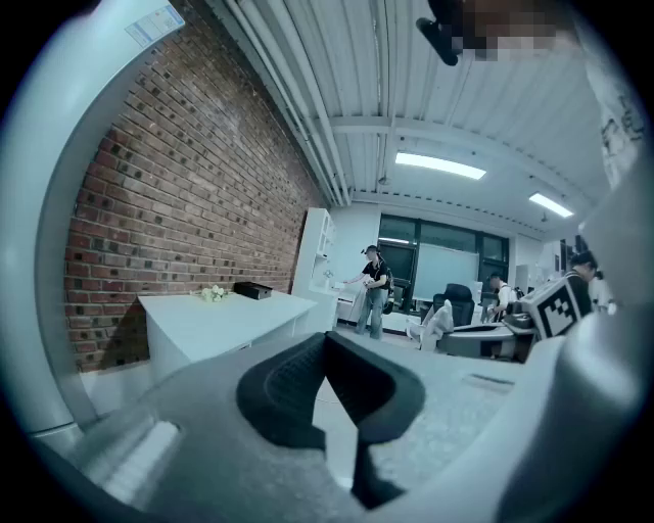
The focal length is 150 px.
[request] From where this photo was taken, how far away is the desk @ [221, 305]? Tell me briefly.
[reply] Roughly 80 cm from the viewpoint.
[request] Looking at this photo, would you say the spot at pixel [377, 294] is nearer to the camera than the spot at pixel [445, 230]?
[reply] yes
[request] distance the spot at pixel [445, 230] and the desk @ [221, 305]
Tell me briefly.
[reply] Close to 429 cm.
